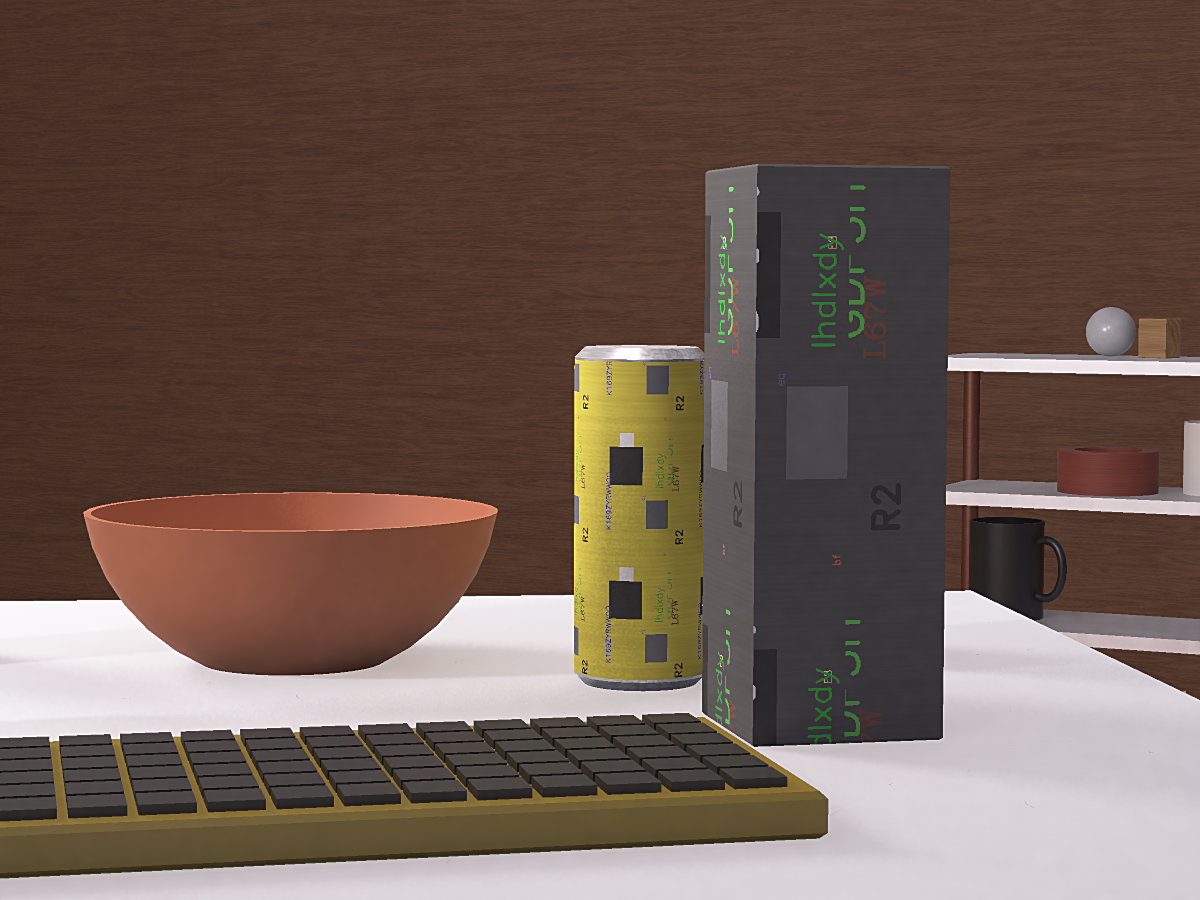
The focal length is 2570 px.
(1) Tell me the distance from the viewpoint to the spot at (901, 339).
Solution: Around 89.1 cm.
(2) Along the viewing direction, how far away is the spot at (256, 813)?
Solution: About 71.3 cm.
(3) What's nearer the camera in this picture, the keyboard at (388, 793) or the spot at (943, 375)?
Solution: Pretty sure it's the keyboard at (388, 793).
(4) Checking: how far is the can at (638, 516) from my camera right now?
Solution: Roughly 99.7 cm from the viewpoint.
